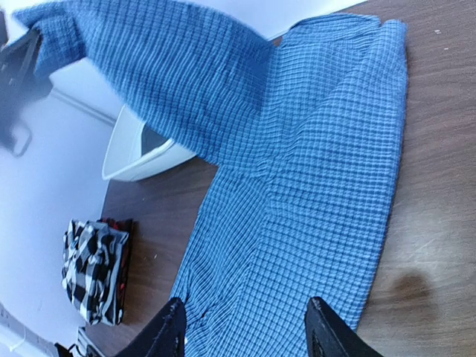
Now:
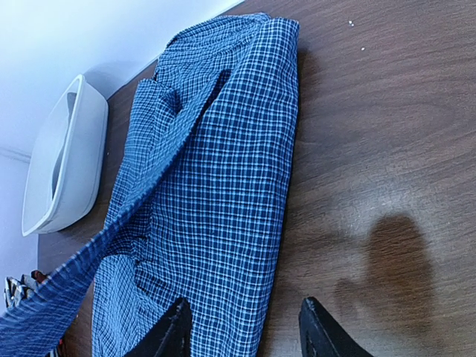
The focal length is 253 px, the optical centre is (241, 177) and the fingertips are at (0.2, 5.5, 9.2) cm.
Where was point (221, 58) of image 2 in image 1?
[344, 42]
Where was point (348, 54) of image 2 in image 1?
[436, 51]
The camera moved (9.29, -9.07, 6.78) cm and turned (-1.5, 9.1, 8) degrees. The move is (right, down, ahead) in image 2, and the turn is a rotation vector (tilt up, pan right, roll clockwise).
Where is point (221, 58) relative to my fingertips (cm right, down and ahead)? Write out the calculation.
In image 1: (344, 42)
Lens distortion: too large to triangulate
Estimated depth ≈ 25.3 cm
Right of the camera ≈ -2.2 cm
Down from the camera ≈ -12.9 cm
Offset = (right, down, depth) - fingertips = (-2.2, -12.9, 25.3) - (0.2, 5.5, 9.2) = (-2.4, -18.4, 16.1) cm
Between the fingers? no
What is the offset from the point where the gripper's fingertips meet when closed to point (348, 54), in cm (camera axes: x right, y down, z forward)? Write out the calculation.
In image 1: (436, 51)
Lens distortion: too large to triangulate
Estimated depth ≈ 18.6 cm
Right of the camera ≈ 9.2 cm
Down from the camera ≈ -10.5 cm
Offset = (right, down, depth) - fingertips = (9.2, -10.5, 18.6) - (0.2, 5.5, 9.2) = (9.0, -16.0, 9.4) cm
Between the fingers? no
